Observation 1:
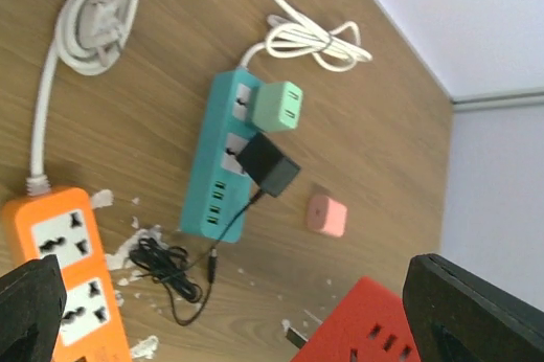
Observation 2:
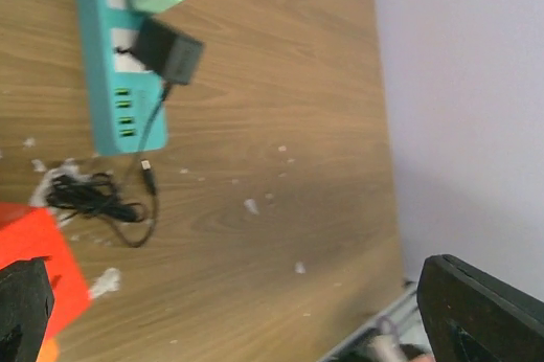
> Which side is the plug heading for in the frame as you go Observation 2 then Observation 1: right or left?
right
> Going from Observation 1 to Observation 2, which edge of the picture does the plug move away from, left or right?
right
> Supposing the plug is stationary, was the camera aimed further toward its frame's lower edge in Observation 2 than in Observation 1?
yes
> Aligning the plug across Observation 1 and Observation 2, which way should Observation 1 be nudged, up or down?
up
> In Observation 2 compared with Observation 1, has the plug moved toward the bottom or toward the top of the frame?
toward the top
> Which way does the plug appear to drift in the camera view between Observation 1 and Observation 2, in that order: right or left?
left
